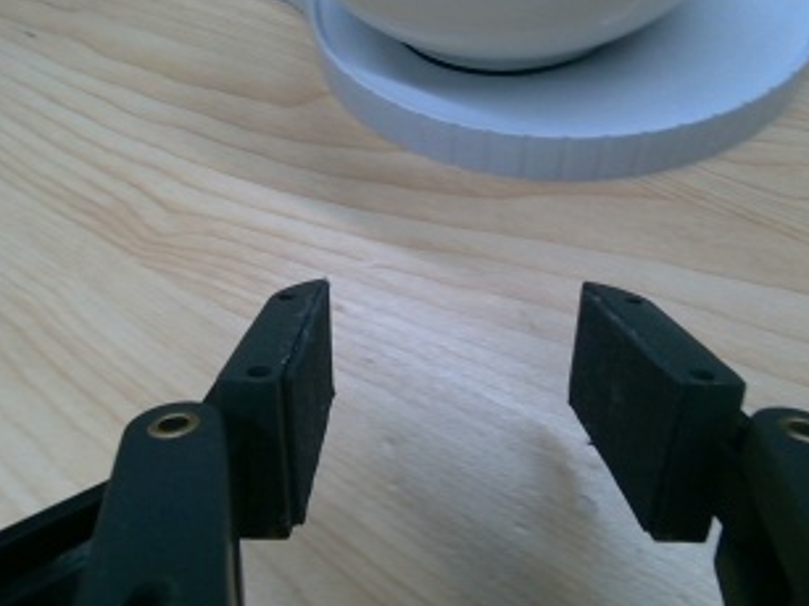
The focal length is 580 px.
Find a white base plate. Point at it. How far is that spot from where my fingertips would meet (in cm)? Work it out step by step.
Where the fingertips would meet: at (452, 341), depth ≈ 11.2 cm
White base plate: at (678, 90), depth ≈ 15.7 cm
Ahead = object depth - fingertip depth = 15.7 - 11.2 = 4.5 cm
Right of the fingertips ≈ 6.6 cm
Down from the fingertips ≈ -6.6 cm
Distance = √(ahead² + right² + down²) = √(4.5² + 6.6² + (-6.6)²) = 10.4 cm
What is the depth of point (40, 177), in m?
0.18
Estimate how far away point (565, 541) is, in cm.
10.8
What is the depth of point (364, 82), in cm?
17.0
